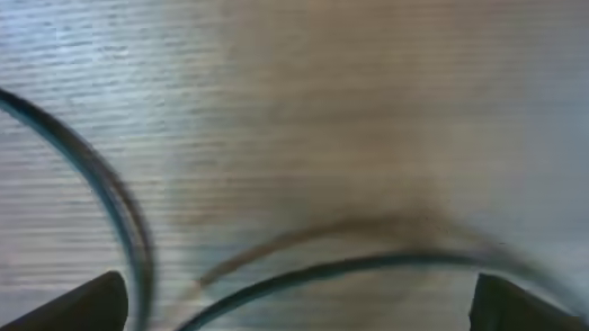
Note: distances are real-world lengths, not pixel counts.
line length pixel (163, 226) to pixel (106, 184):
0.022 meters
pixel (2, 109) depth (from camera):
0.110 meters
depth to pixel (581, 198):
0.101 meters
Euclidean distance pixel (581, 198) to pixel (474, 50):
0.054 meters
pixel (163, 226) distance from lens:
0.115 meters
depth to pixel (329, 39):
0.096 meters
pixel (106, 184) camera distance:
0.113 meters
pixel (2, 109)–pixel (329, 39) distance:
0.098 meters
